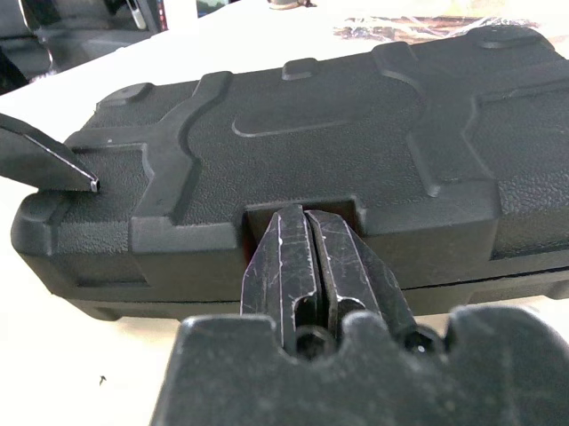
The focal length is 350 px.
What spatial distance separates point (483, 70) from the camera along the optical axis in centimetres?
14.9

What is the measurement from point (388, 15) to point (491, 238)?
28.3 centimetres

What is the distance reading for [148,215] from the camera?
11.1 cm

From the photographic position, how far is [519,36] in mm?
161

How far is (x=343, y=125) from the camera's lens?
134 mm

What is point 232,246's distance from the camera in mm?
103

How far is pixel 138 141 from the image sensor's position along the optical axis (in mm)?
146

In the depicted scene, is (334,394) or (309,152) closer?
(334,394)

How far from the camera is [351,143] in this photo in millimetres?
125

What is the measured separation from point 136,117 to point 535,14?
0.933 feet

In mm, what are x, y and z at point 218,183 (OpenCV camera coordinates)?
(-21, -9, 119)

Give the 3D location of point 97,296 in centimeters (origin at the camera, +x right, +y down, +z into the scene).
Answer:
(-6.9, 3.3, 13.1)

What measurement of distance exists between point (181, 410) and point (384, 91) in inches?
5.66

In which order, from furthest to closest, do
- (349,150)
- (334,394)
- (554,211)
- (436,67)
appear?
(436,67)
(349,150)
(554,211)
(334,394)

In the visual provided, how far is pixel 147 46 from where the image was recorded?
44.5cm

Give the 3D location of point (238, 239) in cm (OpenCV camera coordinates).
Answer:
(-1.2, 0.9, 10.3)

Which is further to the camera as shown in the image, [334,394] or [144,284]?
[144,284]

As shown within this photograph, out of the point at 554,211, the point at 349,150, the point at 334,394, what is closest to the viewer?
the point at 334,394

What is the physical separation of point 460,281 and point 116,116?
0.546ft

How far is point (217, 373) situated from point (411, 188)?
81 millimetres

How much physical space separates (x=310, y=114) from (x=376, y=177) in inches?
1.95

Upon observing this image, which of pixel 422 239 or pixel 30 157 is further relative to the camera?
pixel 30 157

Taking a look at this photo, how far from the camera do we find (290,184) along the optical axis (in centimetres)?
11.3
